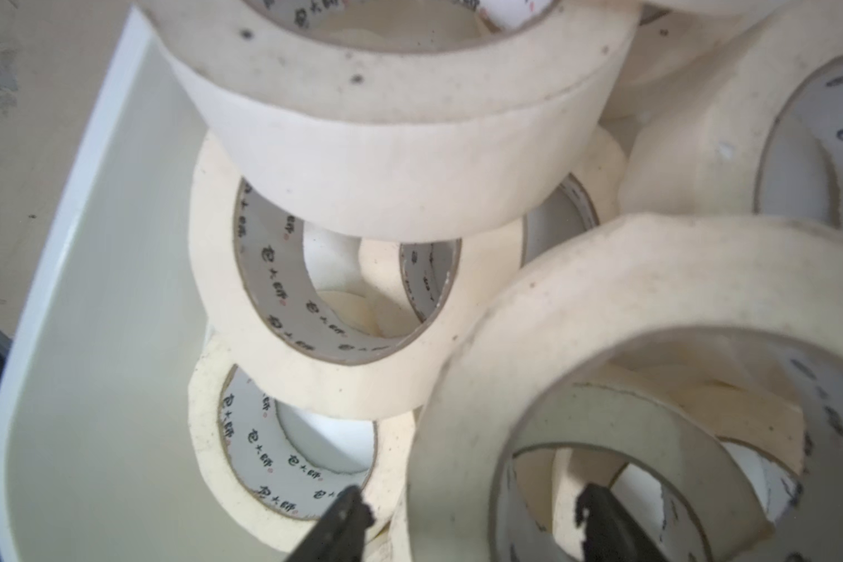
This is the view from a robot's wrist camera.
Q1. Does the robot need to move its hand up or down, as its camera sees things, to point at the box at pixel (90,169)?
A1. up

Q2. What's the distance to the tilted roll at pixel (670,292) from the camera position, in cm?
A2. 6.8

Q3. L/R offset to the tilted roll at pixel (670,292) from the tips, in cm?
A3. right by 3.5

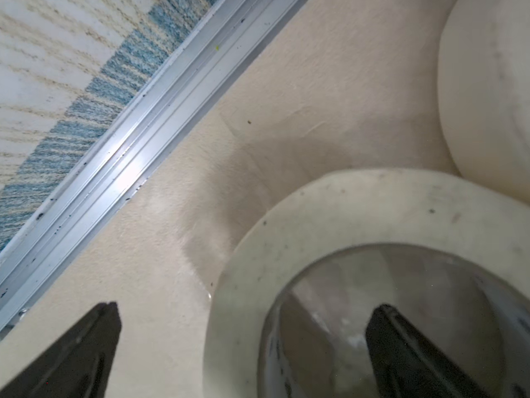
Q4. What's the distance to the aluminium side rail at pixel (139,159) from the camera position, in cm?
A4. 19.2

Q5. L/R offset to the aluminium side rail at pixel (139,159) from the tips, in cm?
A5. left by 7.3

